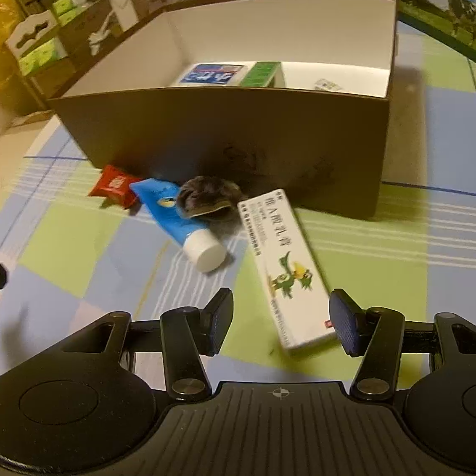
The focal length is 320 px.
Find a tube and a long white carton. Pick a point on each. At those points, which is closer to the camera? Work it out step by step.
Tube: pixel (204, 251), depth ~ 23.3 cm
Long white carton: pixel (293, 286), depth ~ 20.7 cm
Depths: 20.7 < 23.3
Closer: long white carton
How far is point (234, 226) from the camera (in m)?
0.275
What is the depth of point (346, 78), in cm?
37.1
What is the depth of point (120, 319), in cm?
8.2
